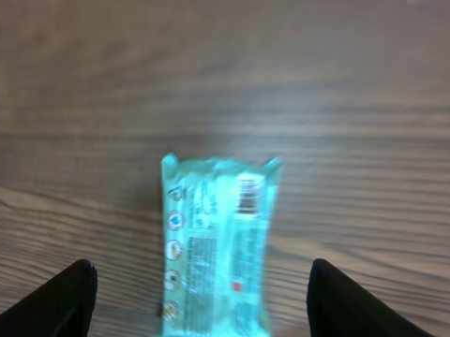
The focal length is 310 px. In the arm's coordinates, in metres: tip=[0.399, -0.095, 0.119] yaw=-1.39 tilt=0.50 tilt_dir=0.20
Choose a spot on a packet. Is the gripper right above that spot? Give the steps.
Packet: at (220, 190)
Where the gripper would land: (197, 228)
Offset right in the image: about 0.016 m
Offset up in the image: about 0.025 m
Image right, in the arm's axes = (cos(yaw), sin(yaw)) = (cos(-1.39), sin(-1.39)) = (0.180, -0.984)
Image up, in the arm's axes = (-sin(yaw), cos(yaw)) = (0.984, 0.180)
Move = offset right * image right + offset up * image up = 0.016 * (0.180, -0.984) + 0.025 * (0.984, 0.180) = (0.027, -0.011) m
Goal = tip + move = (0.399, -0.095) + (0.027, -0.011) = (0.426, -0.106) m
Length of the move = sqrt(0.027^2 + (-0.011)^2) = 0.029 m
Lined up (within 0.02 m)? 0.029 >= 0.02, so no
